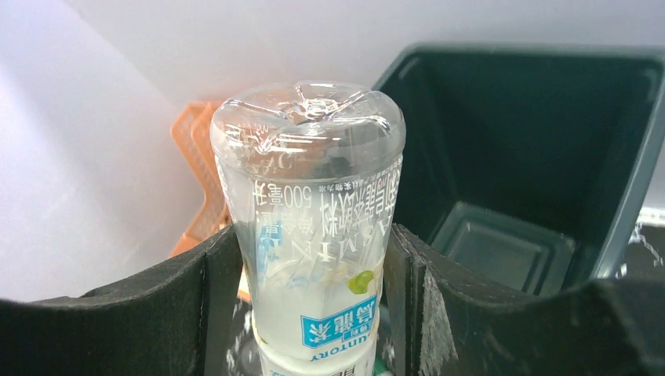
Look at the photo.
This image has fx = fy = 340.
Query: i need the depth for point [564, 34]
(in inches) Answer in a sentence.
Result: The depth of point [564, 34] is 14.8 in.
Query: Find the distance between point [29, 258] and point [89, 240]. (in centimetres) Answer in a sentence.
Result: Between point [29, 258] and point [89, 240], the distance is 9.9 cm.
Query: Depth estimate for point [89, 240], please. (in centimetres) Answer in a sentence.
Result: The distance from the camera to point [89, 240] is 72.2 cm.
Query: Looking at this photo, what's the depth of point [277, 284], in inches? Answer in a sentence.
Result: Relative to the camera, point [277, 284] sits at a depth of 4.2 in.
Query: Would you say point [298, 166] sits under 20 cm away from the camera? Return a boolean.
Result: True
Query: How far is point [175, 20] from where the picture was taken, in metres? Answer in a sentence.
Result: In camera coordinates, point [175, 20] has a depth of 0.598 m.
